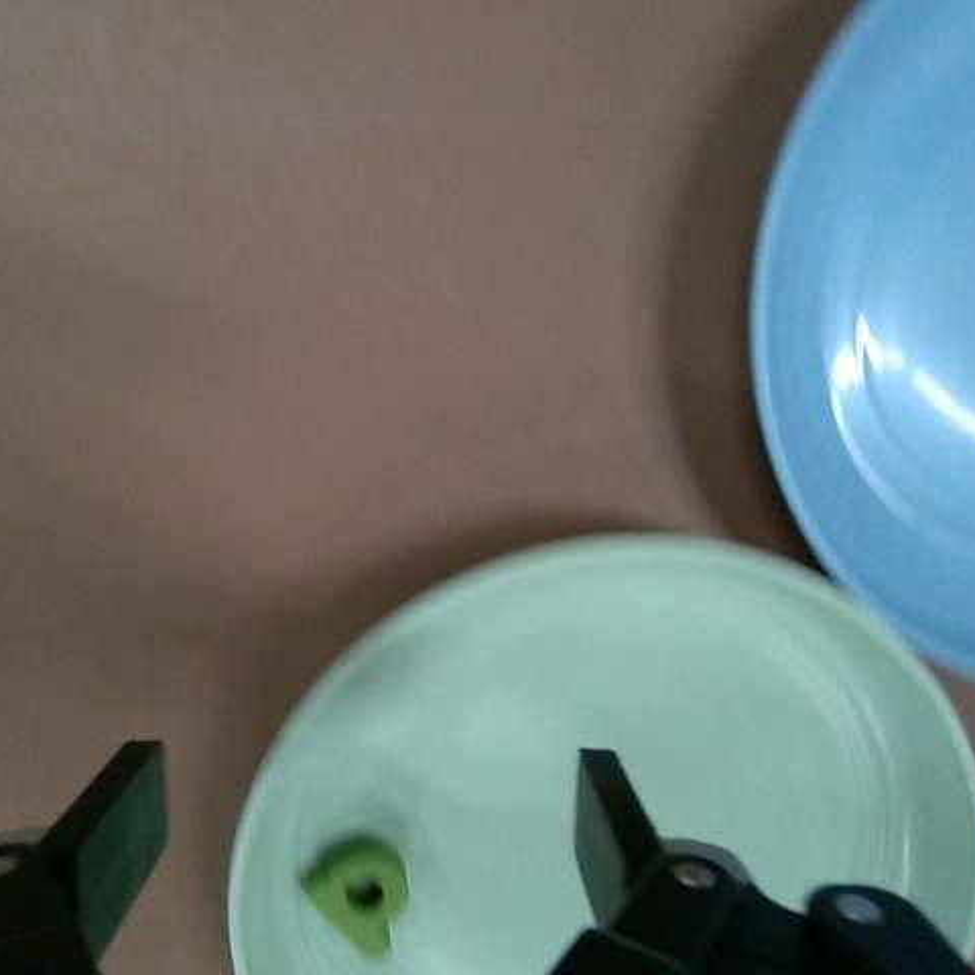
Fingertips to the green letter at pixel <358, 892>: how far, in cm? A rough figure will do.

Roughly 7 centimetres

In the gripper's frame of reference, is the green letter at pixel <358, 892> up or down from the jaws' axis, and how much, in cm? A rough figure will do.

5 centimetres down

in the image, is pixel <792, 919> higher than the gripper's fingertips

No

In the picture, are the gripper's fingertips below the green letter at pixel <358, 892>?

No

